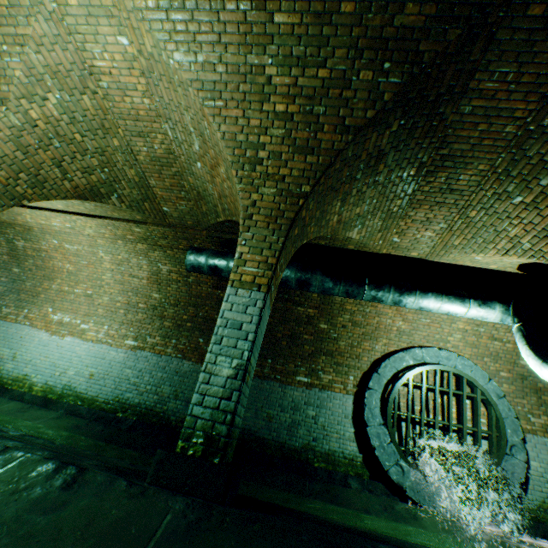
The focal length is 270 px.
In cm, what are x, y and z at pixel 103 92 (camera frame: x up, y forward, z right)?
(277, 418, -260)

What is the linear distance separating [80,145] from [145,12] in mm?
2619

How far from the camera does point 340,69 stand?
311cm

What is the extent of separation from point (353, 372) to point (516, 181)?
17.4 feet

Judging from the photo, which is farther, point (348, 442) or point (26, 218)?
point (26, 218)

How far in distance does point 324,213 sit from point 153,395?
6.42m

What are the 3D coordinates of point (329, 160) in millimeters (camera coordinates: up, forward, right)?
(1405, 3393, 684)

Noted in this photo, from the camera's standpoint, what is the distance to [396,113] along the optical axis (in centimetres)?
333

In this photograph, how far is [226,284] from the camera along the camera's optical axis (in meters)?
7.82

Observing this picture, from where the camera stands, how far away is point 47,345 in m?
8.01

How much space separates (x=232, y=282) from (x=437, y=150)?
341 cm

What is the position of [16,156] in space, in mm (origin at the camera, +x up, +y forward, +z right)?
(1910, 4445, -4174)

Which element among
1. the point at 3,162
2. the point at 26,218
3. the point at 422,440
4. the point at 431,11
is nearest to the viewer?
the point at 431,11

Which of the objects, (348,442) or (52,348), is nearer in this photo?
(348,442)

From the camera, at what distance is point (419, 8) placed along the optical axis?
2707 millimetres

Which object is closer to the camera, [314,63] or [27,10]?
[314,63]

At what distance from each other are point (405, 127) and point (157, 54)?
3290mm

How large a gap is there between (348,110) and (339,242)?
2.90 metres

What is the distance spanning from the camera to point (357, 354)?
7.37 meters

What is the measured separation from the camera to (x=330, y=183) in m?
3.67

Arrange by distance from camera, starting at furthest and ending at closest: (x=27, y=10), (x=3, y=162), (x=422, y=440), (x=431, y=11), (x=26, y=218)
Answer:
1. (x=26, y=218)
2. (x=422, y=440)
3. (x=3, y=162)
4. (x=27, y=10)
5. (x=431, y=11)

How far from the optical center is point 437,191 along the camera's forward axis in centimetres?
440

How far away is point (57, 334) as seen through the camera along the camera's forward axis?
8.16m
